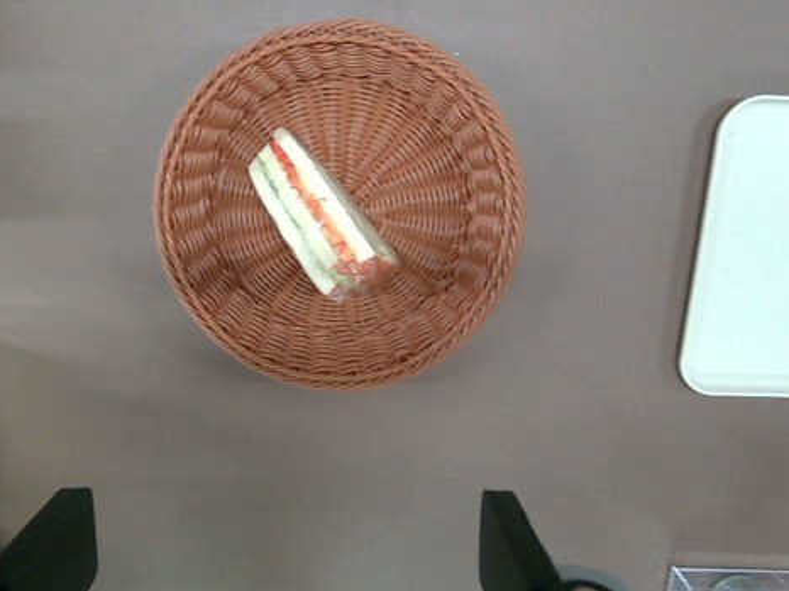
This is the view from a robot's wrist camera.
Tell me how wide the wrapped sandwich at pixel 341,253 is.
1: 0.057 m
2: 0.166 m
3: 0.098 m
1
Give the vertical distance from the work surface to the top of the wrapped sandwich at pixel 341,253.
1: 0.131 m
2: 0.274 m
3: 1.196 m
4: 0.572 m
1
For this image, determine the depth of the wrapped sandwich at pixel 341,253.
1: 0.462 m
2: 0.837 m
1
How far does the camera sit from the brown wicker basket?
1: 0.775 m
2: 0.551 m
2
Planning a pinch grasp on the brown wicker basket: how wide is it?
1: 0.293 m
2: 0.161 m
1
